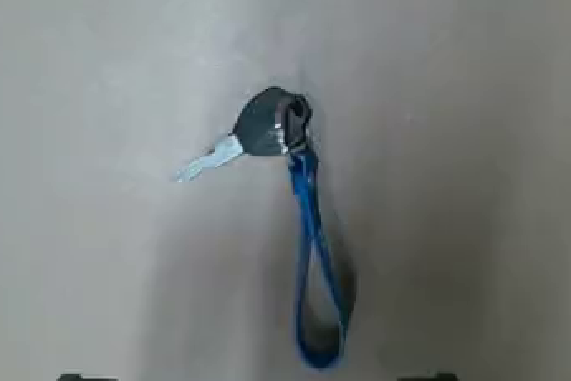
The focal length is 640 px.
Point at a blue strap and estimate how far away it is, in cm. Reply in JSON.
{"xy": [321, 340], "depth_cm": 29.7}
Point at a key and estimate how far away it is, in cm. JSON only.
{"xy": [270, 123], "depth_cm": 27.3}
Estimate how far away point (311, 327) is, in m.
0.30
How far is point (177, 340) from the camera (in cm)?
29.7
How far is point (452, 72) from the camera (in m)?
0.28
